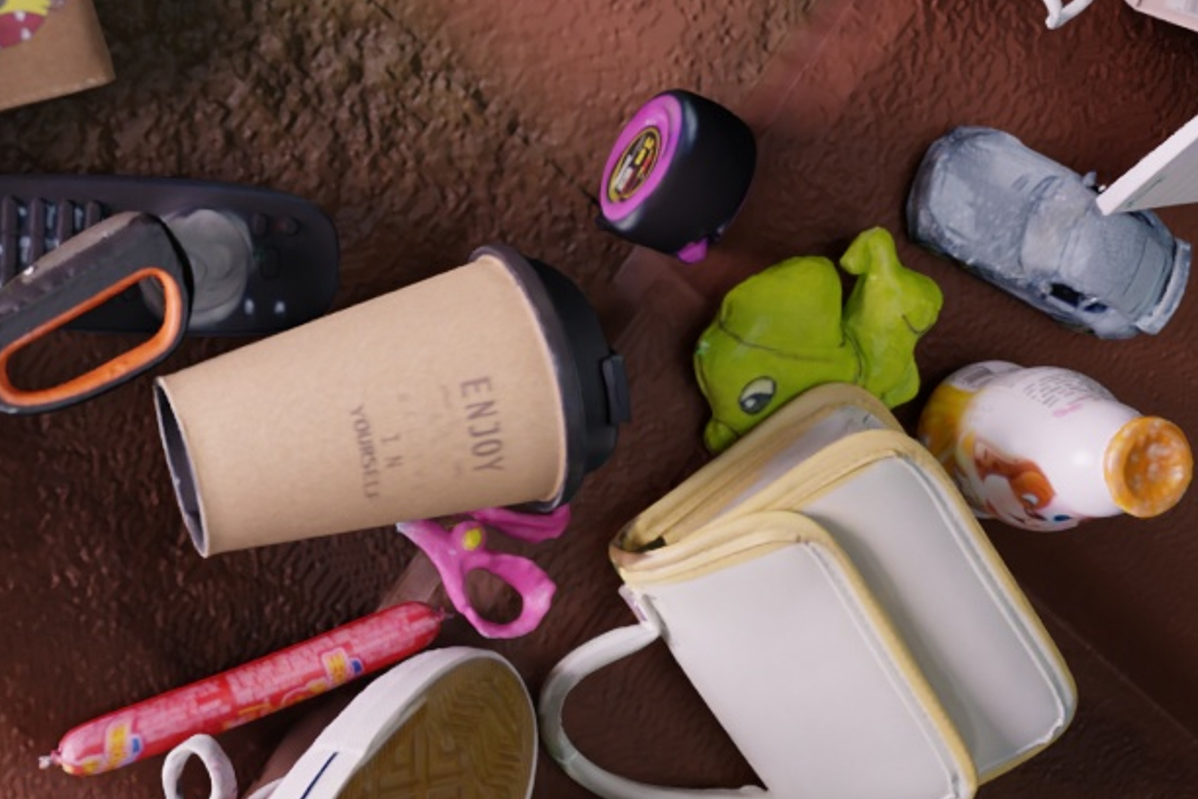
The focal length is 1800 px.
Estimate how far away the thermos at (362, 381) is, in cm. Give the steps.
Opposite edges: (182, 516), (608, 344)
True size across the view ≈ 15.3 cm
Size in the image = √((608 − 182)² + (516 − 344)²) = 459 px
Depth = focal length × true size ÷ size in the image = 1800 × 15.3 ÷ 459 = 60.0 cm
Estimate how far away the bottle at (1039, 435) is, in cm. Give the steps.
Opposite edges: (917, 433), (1193, 464)
True size across the view ≈ 10.4 cm
Size in the image = √((1193 − 917)² + (464 − 433)²) = 278 px
Depth = focal length × true size ÷ size in the image = 1800 × 10.4 ÷ 278 = 67.3 cm
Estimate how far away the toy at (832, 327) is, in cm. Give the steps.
Opposite edges: (692, 365), (942, 300)
True size across the view ≈ 9.8 cm
Size in the image = √((942 − 692)² + (365 − 300)²) = 258 px
Depth = focal length × true size ÷ size in the image = 1800 × 9.8 ÷ 258 = 68.4 cm
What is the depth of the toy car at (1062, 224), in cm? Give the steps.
Opposite edges: (918, 164), (1177, 308)
True size across the view ≈ 11.7 cm
Size in the image = √((1177 − 918)² + (308 − 164)²) = 296 px
Depth = focal length × true size ÷ size in the image = 1800 × 11.7 ÷ 296 = 71.1 cm
